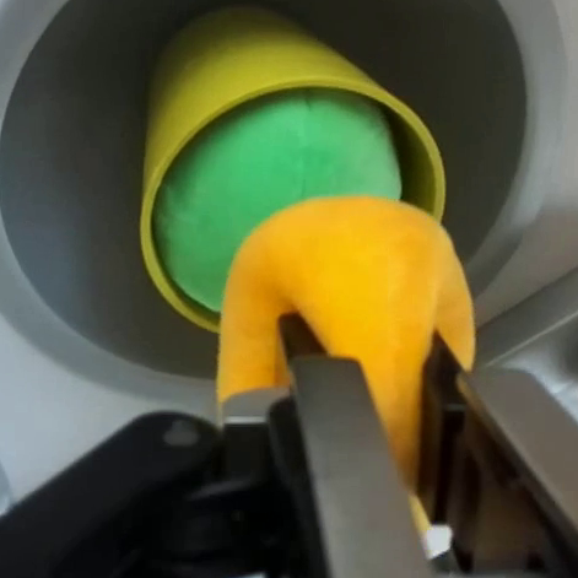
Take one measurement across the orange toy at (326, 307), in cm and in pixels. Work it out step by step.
True span ≈ 4.0 cm
Endpoints: (233, 266), (428, 353)
Span in the image = √((428 - 233)² + (353 - 266)²) = 214 px
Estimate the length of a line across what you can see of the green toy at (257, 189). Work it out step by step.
True span ≈ 6.3 cm
Endpoints: (158, 251), (382, 112)
Span in the image = √((382 - 158)² + (251 - 112)²) = 264 px
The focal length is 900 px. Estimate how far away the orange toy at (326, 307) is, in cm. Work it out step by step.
Distance from the camera = focal length × true span / span in the image = 900 × 4.0 / 214 = 16.8 cm
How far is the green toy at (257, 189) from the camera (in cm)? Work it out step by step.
Distance from the camera = focal length × true span / span in the image = 900 × 6.3 / 264 = 21.5 cm
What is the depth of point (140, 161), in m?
0.24
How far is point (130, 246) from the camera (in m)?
0.25
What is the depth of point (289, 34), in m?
0.22
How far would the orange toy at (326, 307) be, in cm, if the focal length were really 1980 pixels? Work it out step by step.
Distance from the camera = focal length × true span / span in the image = 1980 × 4.0 / 214 = 37.0 cm
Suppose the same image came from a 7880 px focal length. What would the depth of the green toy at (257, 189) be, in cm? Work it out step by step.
Distance from the camera = focal length × true span / span in the image = 7880 × 6.3 / 264 = 188.0 cm
